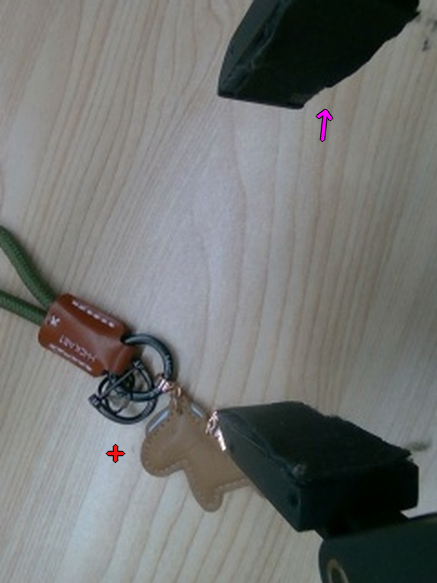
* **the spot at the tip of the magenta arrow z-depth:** 17.0cm
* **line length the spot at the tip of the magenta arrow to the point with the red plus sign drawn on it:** 17.2cm
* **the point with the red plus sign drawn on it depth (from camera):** 16.9cm
